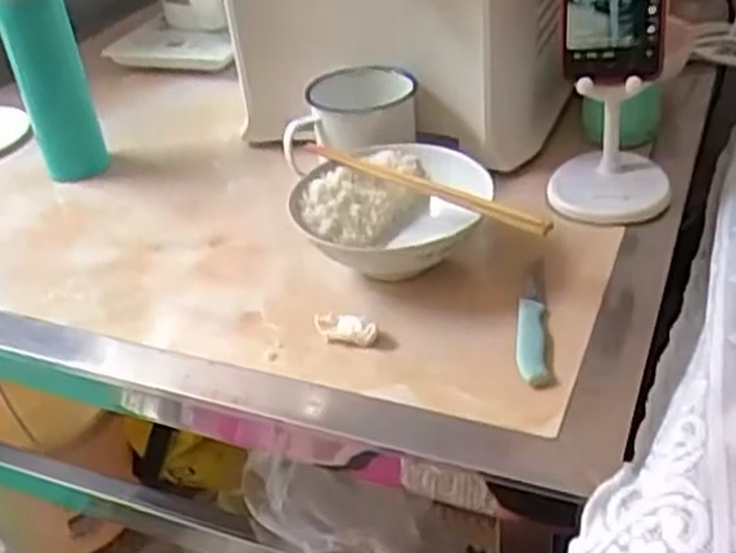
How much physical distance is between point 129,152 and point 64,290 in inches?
9.01

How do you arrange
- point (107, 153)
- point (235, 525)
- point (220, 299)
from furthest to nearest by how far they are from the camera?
1. point (107, 153)
2. point (235, 525)
3. point (220, 299)

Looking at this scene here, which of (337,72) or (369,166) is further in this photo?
(337,72)

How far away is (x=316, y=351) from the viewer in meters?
0.61

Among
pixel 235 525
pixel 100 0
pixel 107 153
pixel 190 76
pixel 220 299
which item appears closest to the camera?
pixel 220 299

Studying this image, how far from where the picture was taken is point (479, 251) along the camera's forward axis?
0.68 m

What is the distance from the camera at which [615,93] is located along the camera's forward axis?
671 millimetres

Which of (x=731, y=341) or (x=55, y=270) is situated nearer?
(x=731, y=341)

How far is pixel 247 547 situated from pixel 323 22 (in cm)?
45.3

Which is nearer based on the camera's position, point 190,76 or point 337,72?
point 337,72

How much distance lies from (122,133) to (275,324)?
383mm

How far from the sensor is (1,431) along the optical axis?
3.267ft

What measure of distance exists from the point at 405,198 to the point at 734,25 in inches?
20.72

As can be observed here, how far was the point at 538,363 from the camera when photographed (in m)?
0.56

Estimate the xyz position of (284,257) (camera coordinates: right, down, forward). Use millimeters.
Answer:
(-68, -15, 696)

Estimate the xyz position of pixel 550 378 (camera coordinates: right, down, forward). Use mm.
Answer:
(117, 65, 552)

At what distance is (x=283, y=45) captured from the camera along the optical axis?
2.498 feet

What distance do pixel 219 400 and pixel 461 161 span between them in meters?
0.27

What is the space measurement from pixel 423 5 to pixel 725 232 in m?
0.30

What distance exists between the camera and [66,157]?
2.710 feet

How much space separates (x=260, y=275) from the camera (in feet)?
2.23

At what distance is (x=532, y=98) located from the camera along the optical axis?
2.828 ft

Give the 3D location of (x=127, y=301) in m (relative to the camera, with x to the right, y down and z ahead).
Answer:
(-0.189, 0.020, 0.668)
